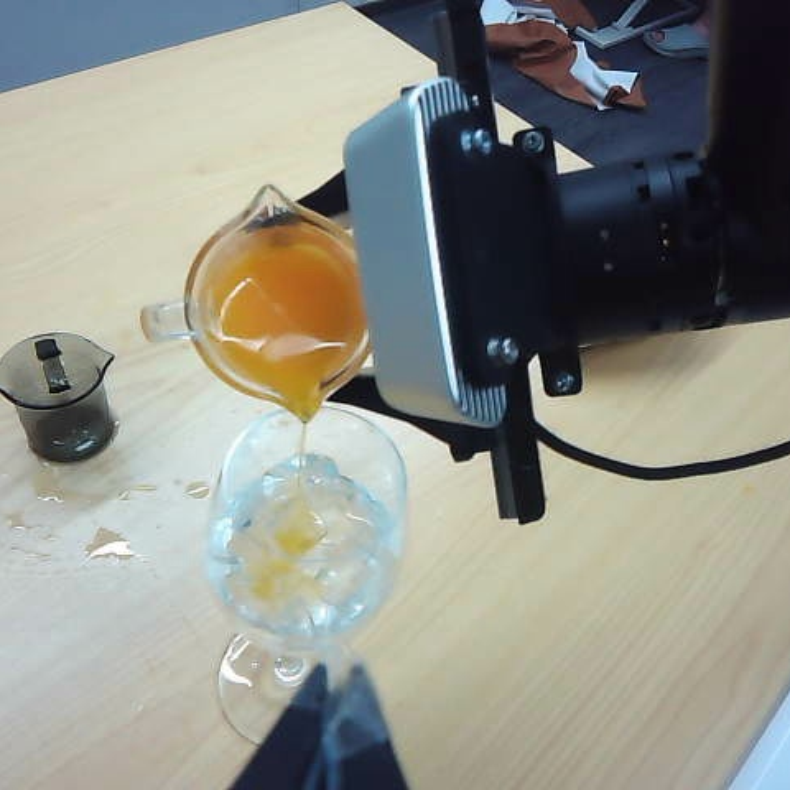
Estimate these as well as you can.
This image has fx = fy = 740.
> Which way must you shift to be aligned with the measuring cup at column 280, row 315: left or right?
Left.
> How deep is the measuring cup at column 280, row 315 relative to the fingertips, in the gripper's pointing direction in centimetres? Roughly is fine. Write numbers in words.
Sixteen centimetres.
